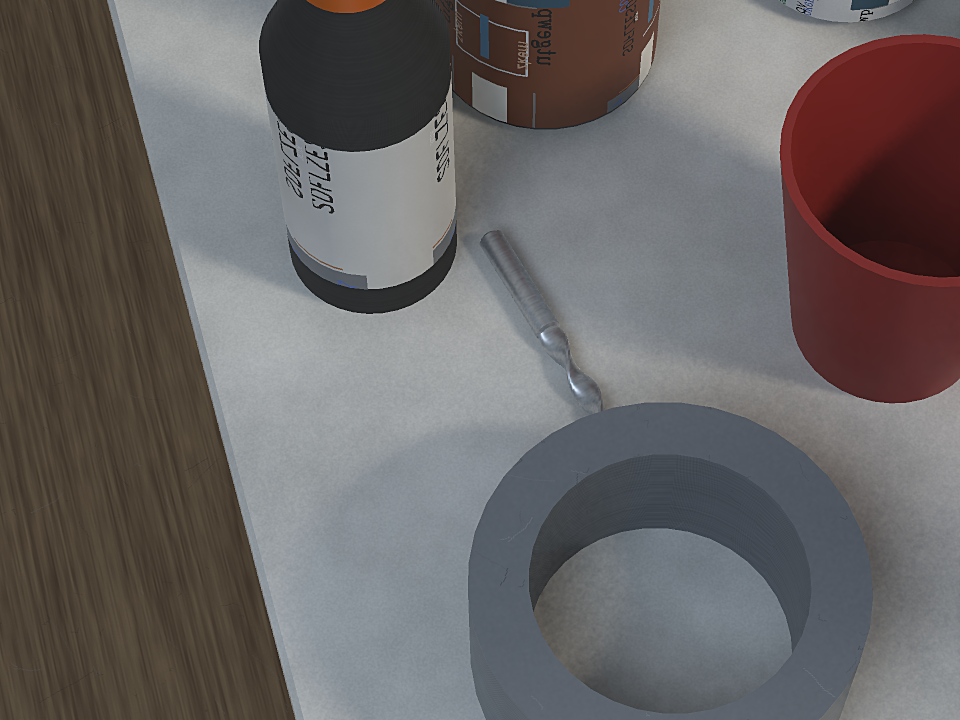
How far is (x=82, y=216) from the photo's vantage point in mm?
1734

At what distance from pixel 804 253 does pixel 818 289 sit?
0.55 inches

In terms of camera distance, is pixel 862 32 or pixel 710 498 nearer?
pixel 710 498

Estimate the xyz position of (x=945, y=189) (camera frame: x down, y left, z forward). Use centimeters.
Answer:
(-5.2, -14.1, 70.1)

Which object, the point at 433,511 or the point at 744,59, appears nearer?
the point at 433,511

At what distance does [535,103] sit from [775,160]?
0.263 feet

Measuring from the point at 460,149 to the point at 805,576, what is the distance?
198 mm

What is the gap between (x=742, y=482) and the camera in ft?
2.105

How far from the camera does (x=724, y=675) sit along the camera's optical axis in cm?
66.0

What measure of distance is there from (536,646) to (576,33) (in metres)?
0.199

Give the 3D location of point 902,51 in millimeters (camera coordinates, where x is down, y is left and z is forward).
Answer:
(-88, -121, 661)

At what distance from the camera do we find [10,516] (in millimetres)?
1612

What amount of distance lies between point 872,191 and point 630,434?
0.124 metres

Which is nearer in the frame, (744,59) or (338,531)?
(338,531)

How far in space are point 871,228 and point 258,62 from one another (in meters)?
0.209

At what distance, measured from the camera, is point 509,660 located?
612 mm

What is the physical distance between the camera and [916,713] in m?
0.654

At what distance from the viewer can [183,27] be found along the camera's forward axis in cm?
77.5

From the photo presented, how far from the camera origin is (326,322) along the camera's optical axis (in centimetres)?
71.9

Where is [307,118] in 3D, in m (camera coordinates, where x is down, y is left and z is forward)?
(-0.066, 0.047, 0.634)

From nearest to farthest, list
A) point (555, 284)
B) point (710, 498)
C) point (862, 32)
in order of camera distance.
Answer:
1. point (710, 498)
2. point (555, 284)
3. point (862, 32)

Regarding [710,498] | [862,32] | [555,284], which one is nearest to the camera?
[710,498]

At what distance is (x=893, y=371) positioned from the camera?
0.679m
